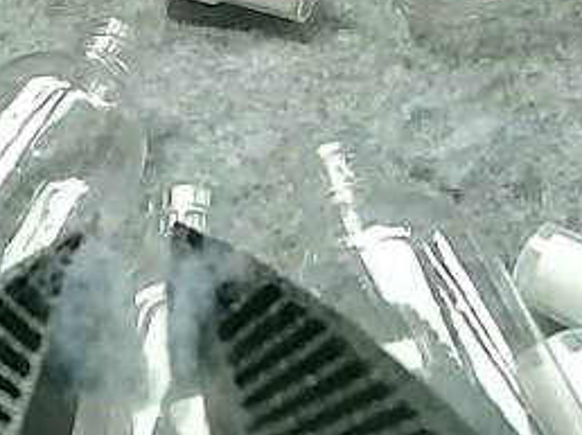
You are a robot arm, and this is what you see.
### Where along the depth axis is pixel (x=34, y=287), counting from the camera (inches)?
4.7

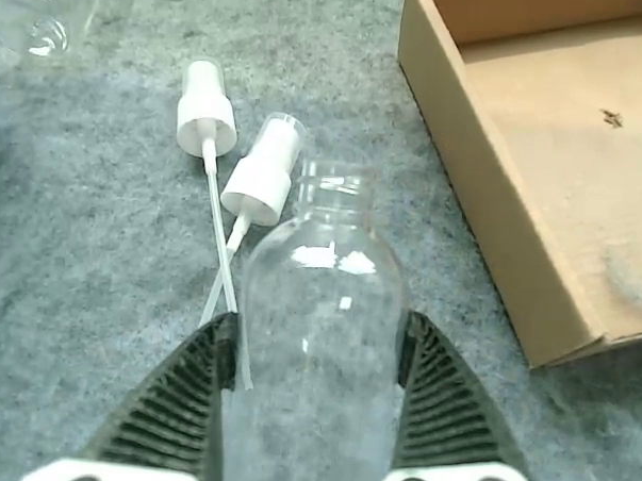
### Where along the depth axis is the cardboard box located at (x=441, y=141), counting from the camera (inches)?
7.6

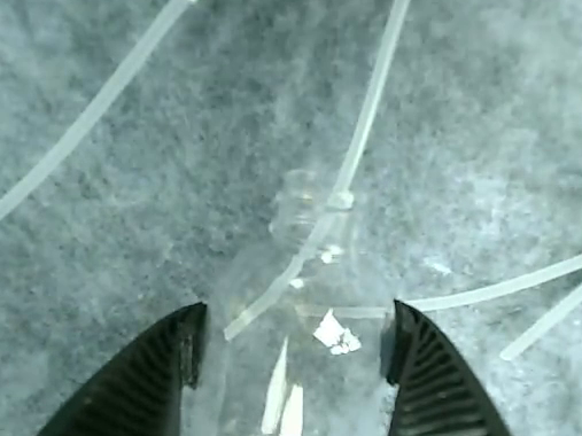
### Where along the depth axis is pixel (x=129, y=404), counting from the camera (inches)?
3.5

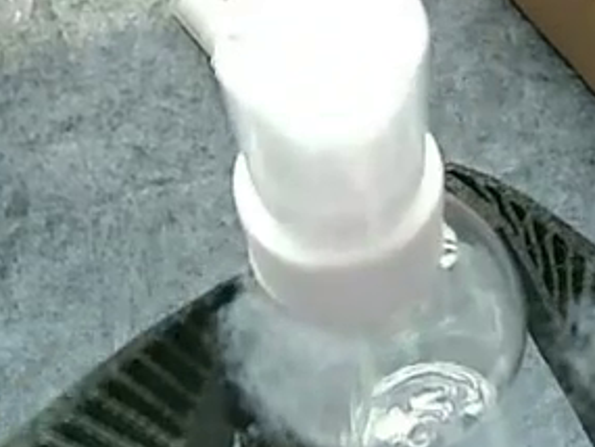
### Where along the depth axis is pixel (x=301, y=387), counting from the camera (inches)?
5.3

